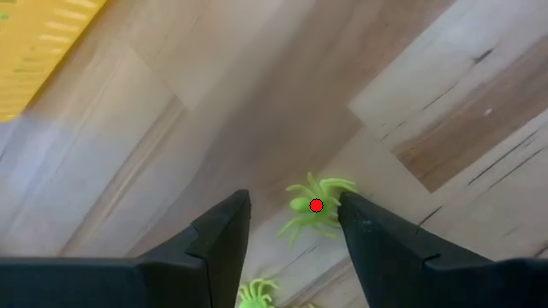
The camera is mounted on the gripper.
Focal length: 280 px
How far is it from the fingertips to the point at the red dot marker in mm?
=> 8 mm
